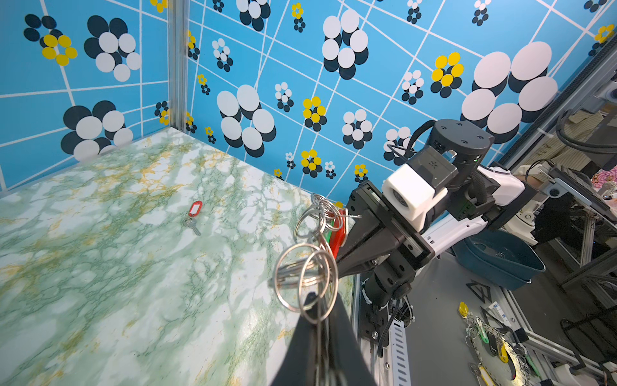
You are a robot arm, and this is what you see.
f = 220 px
> whats closer to the camera point (105, 285) or point (423, 357)
Reply in plain English.
Looking at point (105, 285) and point (423, 357), the camera sits closer to point (105, 285).
> What distance separates point (403, 350) from the camera? Reply in plain English.
The camera's distance to point (403, 350) comes out to 43.9cm.
> Tell me how far it is between point (342, 315) and point (403, 350). Reply in plain English.
The actual distance between point (342, 315) and point (403, 350) is close to 48.6cm.
> Is point (179, 55) less than 100cm away from where the picture was taken?
yes
> Is point (342, 315) located more distant from the camera compared to point (407, 53)?
no
> How far away does point (465, 163) sit from the point where this was shot? Reply in plain English.
The z-distance from the camera to point (465, 163) is 22.1cm.
> Estimate how far point (465, 163) lies from point (105, 285) in the physical scene. Reply in plain English.
From point (105, 285) to point (465, 163) it is 55.9cm.
> Could you tell me how far apart point (423, 357) and point (179, 55) really are? Reply in plain English.
The vector from point (423, 357) to point (179, 55) has a length of 95.3cm.
